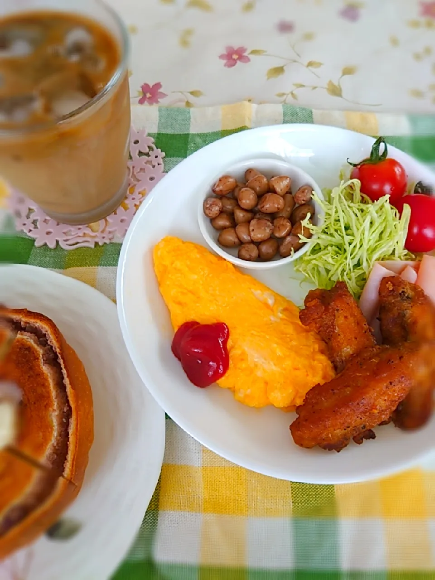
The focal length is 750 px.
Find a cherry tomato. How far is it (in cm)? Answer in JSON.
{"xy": [380, 175], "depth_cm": 46.3}
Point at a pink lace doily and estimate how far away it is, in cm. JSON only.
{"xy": [107, 226], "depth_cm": 48.8}
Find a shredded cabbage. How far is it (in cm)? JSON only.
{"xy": [352, 237], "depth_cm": 46.8}
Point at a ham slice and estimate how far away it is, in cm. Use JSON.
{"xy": [395, 271], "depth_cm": 46.3}
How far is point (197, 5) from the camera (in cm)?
59.2
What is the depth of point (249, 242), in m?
0.47
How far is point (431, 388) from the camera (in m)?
0.41
